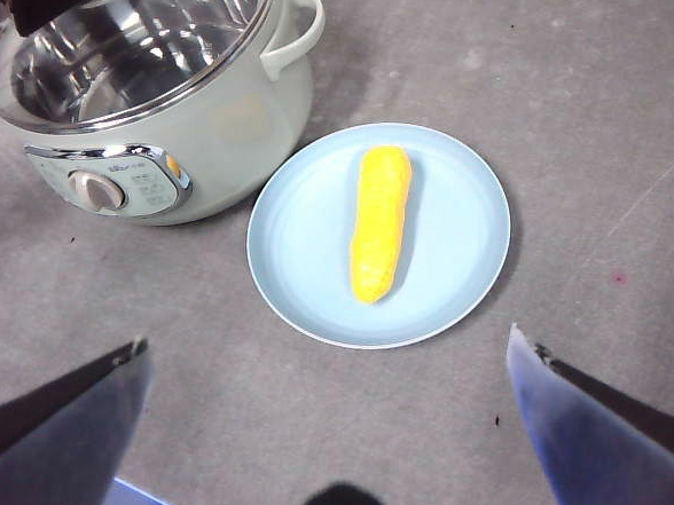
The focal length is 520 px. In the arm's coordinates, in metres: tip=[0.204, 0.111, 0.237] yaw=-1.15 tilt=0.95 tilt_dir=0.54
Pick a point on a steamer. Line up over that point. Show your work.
Steamer: at (247, 117)
Spot straight below the gripper: (390, 489)
Error right in the picture ~ -0.084 m
Error up in the picture ~ 0.236 m
Picture right, in the arm's axes = (cos(yaw), sin(yaw)) = (cos(-1.15), sin(-1.15)) = (0.408, -0.913)
Picture up, in the arm's axes = (-sin(yaw), cos(yaw)) = (0.913, 0.408)
Move = error right * picture right + error up * picture up = -0.084 * (0.408, -0.913) + 0.236 * (0.913, 0.408) = (0.181, 0.173) m
New position = tip + move = (0.204, 0.111) + (0.181, 0.173) = (0.385, 0.284) m
Distance to move = sqrt(0.181**2 + 0.173**2) = 0.250 m
Lined up before moving (within 0.02 m)? 0.250 >= 0.02, so no
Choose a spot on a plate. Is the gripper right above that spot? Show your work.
Plate: at (304, 243)
Spot straight below the gripper: (390, 489)
Error right in the picture ~ -0.057 m
Error up in the picture ~ 0.180 m
Picture right, in the arm's axes = (cos(yaw), sin(yaw)) = (cos(-1.15), sin(-1.15)) = (0.408, -0.913)
Picture up, in the arm's axes = (-sin(yaw), cos(yaw)) = (0.913, 0.408)
Move = error right * picture right + error up * picture up = -0.057 * (0.408, -0.913) + 0.180 * (0.913, 0.408) = (0.141, 0.125) m
New position = tip + move = (0.204, 0.111) + (0.141, 0.125) = (0.345, 0.236) m
Distance to move = sqrt(0.141**2 + 0.125**2) = 0.188 m
Lined up (within 0.02 m)? 0.188 >= 0.02, so no
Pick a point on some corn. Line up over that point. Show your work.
Corn: at (382, 222)
Spot straight below the gripper: (390, 489)
Error right in the picture ~ 0.007 m
Error up in the picture ~ 0.171 m
Picture right, in the arm's axes = (cos(yaw), sin(yaw)) = (cos(-1.15), sin(-1.15)) = (0.408, -0.913)
Picture up, in the arm's axes = (-sin(yaw), cos(yaw)) = (0.913, 0.408)
Move = error right * picture right + error up * picture up = 0.007 * (0.408, -0.913) + 0.171 * (0.913, 0.408) = (0.159, 0.063) m
New position = tip + move = (0.204, 0.111) + (0.159, 0.063) = (0.363, 0.174) m
Distance to move = sqrt(0.159**2 + 0.063**2) = 0.171 m
Lined up before moving (within 0.02 m)? 0.171 >= 0.02, so no
